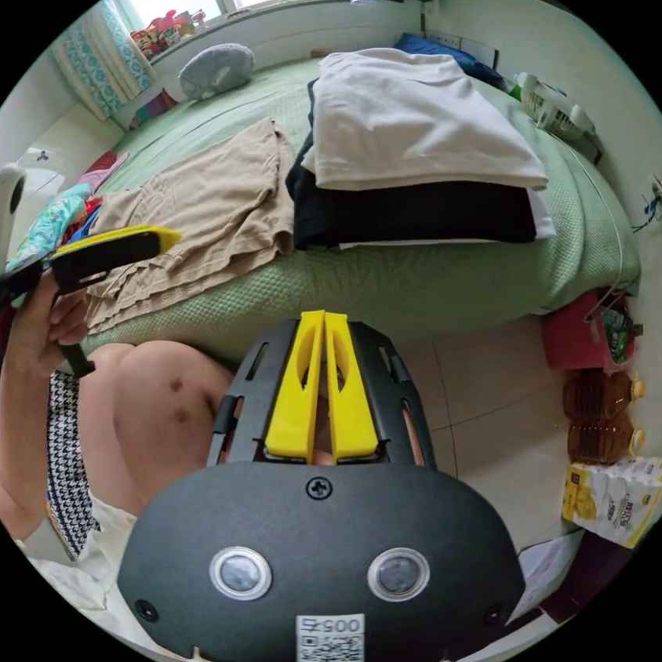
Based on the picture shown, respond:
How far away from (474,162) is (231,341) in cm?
34.4

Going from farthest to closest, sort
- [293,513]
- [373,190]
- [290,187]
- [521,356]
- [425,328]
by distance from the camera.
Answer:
[521,356]
[425,328]
[290,187]
[373,190]
[293,513]

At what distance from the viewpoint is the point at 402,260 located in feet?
0.731

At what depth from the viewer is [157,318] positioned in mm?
266

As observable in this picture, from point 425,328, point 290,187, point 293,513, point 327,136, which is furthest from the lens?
point 425,328

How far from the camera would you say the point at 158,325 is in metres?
0.268

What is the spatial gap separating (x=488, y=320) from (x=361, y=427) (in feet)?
0.966

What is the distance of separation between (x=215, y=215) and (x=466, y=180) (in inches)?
12.85

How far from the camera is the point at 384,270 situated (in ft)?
0.742

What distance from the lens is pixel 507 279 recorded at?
0.224 m

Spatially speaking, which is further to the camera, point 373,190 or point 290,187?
point 290,187

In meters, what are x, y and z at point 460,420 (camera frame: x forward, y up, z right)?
(0.585, -0.282, 0.403)

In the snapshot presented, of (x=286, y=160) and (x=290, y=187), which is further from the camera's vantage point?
(x=286, y=160)

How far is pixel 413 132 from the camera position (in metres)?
0.140

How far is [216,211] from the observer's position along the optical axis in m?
0.275

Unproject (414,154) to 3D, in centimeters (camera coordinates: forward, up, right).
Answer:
(14.8, 15.5, 7.6)

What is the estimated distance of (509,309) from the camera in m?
0.251

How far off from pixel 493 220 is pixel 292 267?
223 mm

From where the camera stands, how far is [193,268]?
0.256 meters

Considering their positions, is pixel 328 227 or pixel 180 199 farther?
pixel 180 199

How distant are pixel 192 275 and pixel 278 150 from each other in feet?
0.798

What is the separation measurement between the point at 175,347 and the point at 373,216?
0.286 m

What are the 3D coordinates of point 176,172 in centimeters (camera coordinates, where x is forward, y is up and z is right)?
(34.4, 36.0, -35.7)
